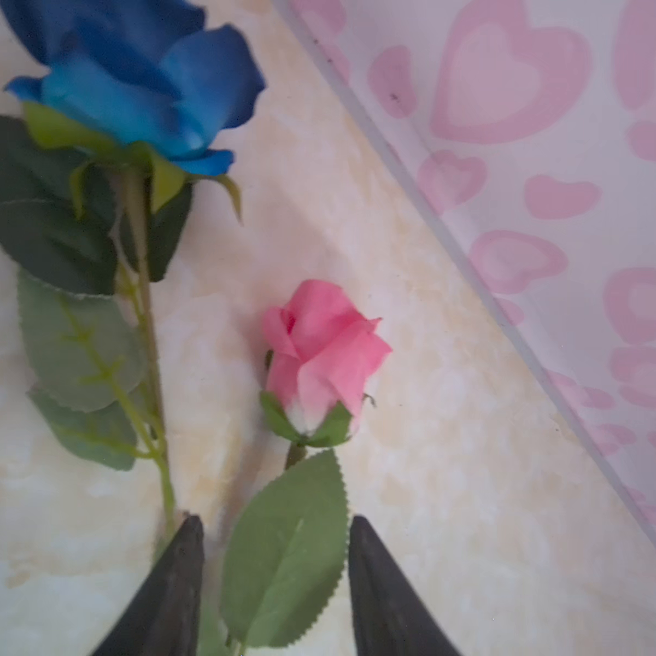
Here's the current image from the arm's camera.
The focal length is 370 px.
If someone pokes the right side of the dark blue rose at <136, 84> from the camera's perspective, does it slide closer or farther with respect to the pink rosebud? farther
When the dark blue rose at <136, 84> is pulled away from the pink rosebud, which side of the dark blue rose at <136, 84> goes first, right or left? left
